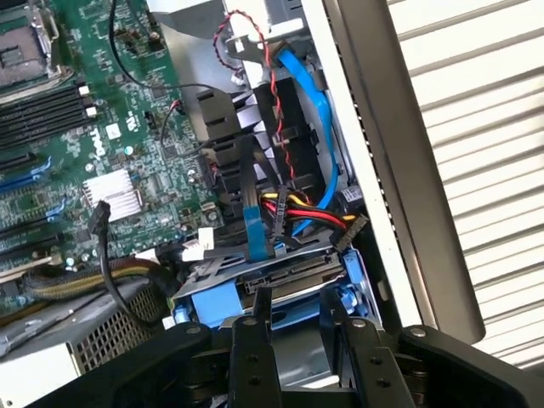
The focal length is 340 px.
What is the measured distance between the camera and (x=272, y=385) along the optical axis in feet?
0.244

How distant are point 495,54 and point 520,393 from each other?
1.303 feet

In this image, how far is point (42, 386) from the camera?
0.187 m

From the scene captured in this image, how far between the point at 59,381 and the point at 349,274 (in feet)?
0.578

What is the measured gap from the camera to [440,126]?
36.0cm

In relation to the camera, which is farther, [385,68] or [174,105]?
[174,105]

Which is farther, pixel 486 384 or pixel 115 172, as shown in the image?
pixel 115 172

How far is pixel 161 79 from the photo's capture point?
32.7cm

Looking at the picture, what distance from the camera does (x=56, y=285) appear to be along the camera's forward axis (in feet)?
0.812

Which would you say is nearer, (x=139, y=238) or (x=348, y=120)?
(x=348, y=120)

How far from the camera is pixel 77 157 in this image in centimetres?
32.8

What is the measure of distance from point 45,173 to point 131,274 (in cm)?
15.5

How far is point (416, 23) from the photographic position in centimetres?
35.2

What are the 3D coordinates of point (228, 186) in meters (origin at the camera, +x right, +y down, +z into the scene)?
(-0.033, -0.016, 0.257)

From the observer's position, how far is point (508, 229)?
0.369m

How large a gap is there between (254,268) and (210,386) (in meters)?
0.112

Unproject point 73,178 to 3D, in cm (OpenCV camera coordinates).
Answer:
(-19.6, -2.9, 32.8)
